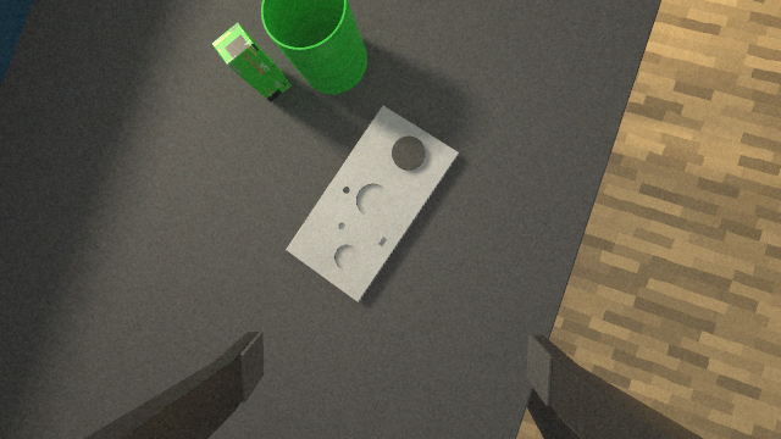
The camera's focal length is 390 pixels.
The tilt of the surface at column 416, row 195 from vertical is 90°.
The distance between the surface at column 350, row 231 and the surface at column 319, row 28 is 24 cm.
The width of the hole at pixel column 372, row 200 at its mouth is 4 cm.
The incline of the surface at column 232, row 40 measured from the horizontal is 0°.
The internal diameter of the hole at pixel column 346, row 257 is 3 cm.
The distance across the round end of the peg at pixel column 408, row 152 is 4 cm.
